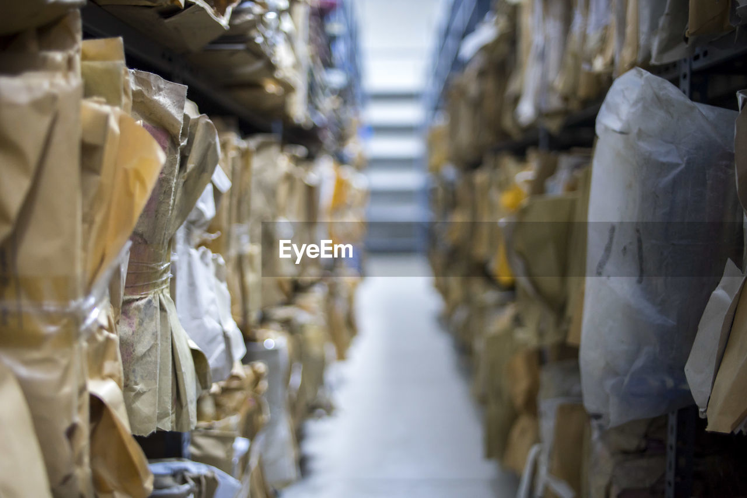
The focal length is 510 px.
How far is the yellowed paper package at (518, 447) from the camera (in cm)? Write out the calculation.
Opposite edges: (534, 416), (507, 469)
True size ≈ 19.4 cm
Size in pixels = √((534 − 507)² + (469 − 416)²) = 59 px
Depth = focal length × true size / size in pixels = 510 × 19.4 / 59 = 167.7 cm
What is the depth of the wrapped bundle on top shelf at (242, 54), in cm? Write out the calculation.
Opposite edges: (270, 0), (271, 117)
True size ≈ 28.8 cm
Size in pixels = √((271 − 270)² + (117 − 0)²) = 117 px
Depth = focal length × true size / size in pixels = 510 × 28.8 / 117 = 125.5 cm
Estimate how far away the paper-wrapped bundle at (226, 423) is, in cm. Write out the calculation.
Opposite edges: (259, 362), (218, 468)
True size ≈ 25.5 cm
Size in pixels = √((259 − 218)² + (468 − 362)²) = 114 px
Depth = focal length × true size / size in pixels = 510 × 25.5 / 114 = 114.1 cm
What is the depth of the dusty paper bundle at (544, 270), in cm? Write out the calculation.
Opposite edges: (543, 196), (551, 346)
True size ≈ 37.0 cm
Size in pixels = √((551 − 543)² + (346 − 196)²) = 150 px
Depth = focal length × true size / size in pixels = 510 × 37.0 / 150 = 125.8 cm
